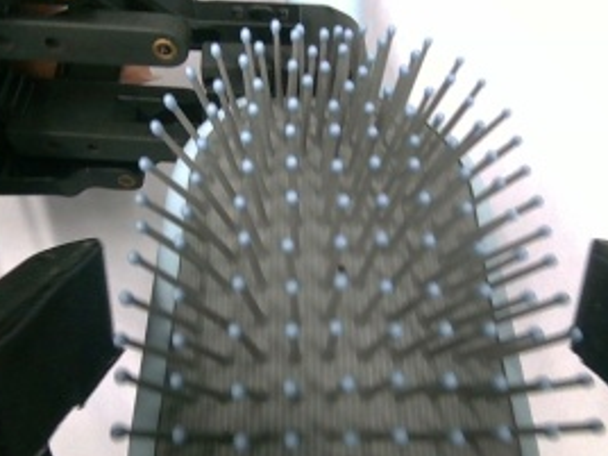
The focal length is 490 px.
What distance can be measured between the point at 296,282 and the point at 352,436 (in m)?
0.026

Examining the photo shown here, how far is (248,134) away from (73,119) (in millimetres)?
65

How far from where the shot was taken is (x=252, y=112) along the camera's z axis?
98mm

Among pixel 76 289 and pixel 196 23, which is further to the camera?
pixel 196 23

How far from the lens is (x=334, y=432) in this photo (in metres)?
0.074

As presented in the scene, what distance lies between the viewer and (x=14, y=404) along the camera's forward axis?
59mm

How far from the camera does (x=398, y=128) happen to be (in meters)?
0.097

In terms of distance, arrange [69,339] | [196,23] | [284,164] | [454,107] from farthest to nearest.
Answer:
[454,107] → [196,23] → [284,164] → [69,339]

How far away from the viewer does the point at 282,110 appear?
99 mm

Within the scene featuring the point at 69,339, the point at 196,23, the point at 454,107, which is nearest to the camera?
the point at 69,339

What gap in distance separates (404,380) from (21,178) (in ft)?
0.394

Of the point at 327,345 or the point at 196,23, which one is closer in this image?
the point at 327,345

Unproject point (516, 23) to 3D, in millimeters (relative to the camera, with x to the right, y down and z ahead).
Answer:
(77, -74, 180)

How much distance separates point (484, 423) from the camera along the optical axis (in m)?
0.077

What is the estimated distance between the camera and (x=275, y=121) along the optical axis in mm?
99

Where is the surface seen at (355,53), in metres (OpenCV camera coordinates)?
(0.011, -0.036, 0.104)

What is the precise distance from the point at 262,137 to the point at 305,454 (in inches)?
2.27

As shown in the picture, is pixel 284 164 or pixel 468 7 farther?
pixel 468 7

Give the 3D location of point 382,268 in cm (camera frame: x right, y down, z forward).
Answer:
(1.4, 0.7, 8.6)

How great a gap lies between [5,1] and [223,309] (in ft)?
0.247

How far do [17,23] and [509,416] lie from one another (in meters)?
0.119

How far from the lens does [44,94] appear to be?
0.136 m

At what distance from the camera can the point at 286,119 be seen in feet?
0.320
